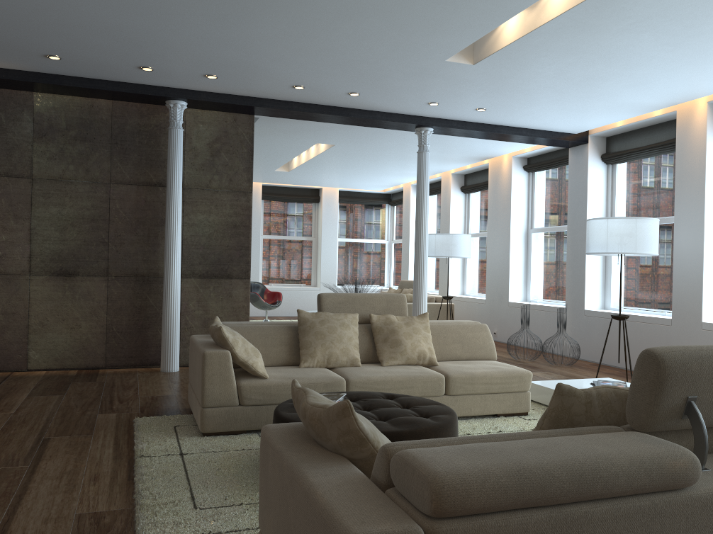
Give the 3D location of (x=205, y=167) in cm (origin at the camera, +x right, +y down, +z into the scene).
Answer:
(-171, -113, 711)

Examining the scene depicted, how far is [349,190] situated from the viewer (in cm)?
1491

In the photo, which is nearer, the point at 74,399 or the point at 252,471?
the point at 252,471

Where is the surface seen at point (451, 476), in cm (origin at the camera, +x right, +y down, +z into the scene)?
(22, 48, 144)

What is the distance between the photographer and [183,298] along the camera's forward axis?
7.04m

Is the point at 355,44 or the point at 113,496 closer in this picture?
the point at 113,496

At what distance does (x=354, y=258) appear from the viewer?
15257 mm

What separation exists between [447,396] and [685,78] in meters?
3.79

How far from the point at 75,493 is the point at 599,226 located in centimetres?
526

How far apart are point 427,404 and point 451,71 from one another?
11.1 ft

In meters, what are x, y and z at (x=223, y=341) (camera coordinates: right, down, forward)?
(-0.89, 0.50, 4.21)

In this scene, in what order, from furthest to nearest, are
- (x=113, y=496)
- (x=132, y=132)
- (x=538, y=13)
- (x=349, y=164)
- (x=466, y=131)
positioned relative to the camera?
(x=349, y=164) → (x=466, y=131) → (x=132, y=132) → (x=538, y=13) → (x=113, y=496)

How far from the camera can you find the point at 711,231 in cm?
666

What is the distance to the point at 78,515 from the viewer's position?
2.87m

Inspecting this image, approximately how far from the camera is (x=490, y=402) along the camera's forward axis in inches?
191

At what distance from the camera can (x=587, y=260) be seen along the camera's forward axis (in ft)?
27.4

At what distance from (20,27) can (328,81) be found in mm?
2683

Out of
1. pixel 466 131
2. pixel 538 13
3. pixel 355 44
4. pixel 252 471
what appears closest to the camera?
pixel 252 471

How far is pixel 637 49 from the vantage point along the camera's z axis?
16.8ft

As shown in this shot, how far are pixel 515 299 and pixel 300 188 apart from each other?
648 centimetres

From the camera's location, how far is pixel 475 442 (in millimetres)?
1755

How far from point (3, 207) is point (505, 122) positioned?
226 inches

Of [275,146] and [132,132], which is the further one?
[275,146]
